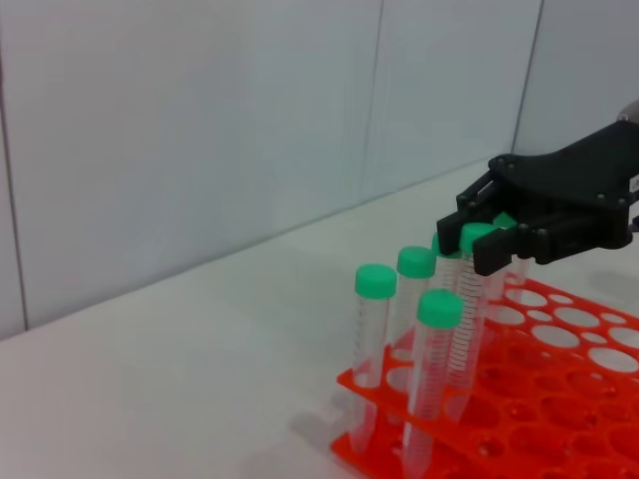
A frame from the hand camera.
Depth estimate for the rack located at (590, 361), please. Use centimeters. 40.5
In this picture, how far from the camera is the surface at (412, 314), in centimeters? 36.8
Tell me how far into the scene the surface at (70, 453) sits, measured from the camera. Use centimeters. 36.6
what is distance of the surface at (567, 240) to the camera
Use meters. 0.344
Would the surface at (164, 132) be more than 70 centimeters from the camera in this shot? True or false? false
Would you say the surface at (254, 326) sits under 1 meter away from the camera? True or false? true
